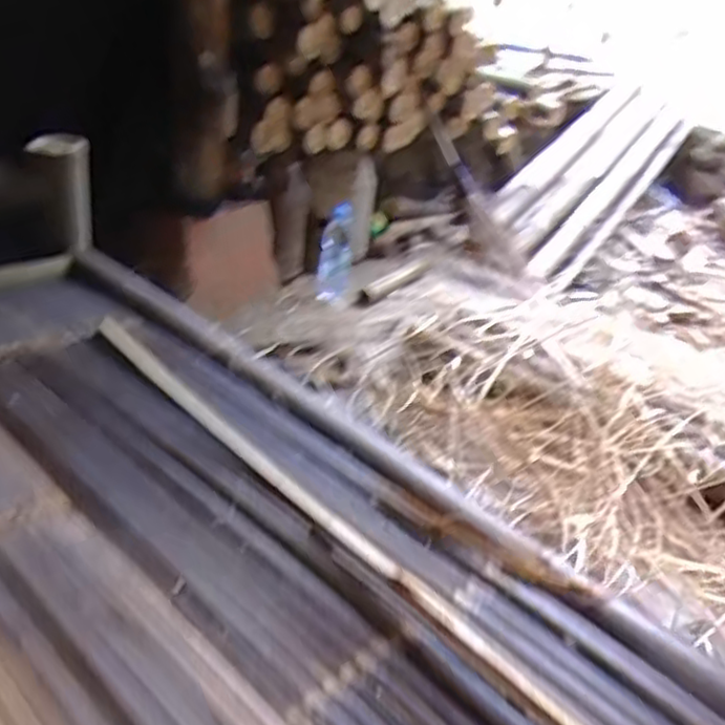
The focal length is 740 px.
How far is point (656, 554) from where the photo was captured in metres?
1.148

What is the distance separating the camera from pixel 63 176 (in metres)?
1.001

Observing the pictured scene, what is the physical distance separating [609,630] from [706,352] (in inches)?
56.07

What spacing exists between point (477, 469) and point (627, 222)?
1563mm

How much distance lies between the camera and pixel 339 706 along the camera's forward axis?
0.496 m

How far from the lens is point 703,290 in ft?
7.347

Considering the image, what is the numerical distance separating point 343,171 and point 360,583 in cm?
134.8

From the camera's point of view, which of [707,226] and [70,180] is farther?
[707,226]

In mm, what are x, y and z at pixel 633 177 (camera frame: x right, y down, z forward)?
(881, -604, 2379)

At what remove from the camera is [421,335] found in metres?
1.528

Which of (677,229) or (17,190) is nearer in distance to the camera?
(17,190)

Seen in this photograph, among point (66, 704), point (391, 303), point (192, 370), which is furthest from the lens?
point (391, 303)

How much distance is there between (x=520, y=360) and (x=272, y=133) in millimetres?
696

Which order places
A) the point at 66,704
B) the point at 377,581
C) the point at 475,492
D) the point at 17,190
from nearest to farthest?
1. the point at 66,704
2. the point at 377,581
3. the point at 17,190
4. the point at 475,492

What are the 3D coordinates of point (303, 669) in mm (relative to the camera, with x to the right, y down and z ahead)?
(-40, 208, 513)

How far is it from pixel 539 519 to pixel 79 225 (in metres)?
0.804

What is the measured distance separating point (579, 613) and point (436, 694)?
153mm

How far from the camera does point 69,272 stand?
101.9 centimetres

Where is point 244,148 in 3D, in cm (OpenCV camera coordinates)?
(-24.4, -44.6, 151.5)

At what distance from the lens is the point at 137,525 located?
60.1 centimetres

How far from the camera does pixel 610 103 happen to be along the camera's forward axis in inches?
101.94

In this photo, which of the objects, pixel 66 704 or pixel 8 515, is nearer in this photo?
pixel 66 704

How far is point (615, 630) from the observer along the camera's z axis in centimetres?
60.2
